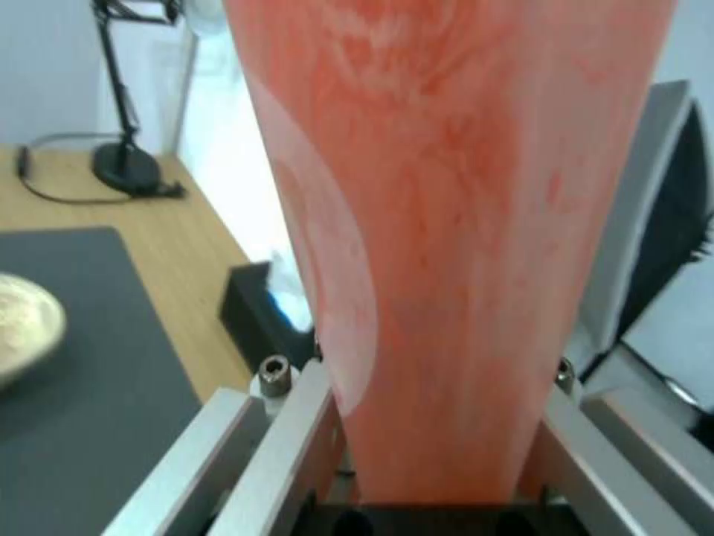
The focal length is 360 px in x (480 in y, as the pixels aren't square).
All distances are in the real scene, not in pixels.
Pixel column 73, row 224 lies at a distance from pixel column 173, row 316 of about 0.23 meters.
A string stretched from pixel column 294, row 334 to pixel column 55, row 507 would measure 0.35 meters.
Pixel column 130, row 310 sits deeper in the scene than pixel column 55, row 507, by 0.19 meters.
The estimated depth of pixel column 125, row 307 from the camera is 0.61 meters.
Measured from the camera, the farther of pixel column 173, row 316 and pixel column 99, row 78 is pixel column 99, row 78.
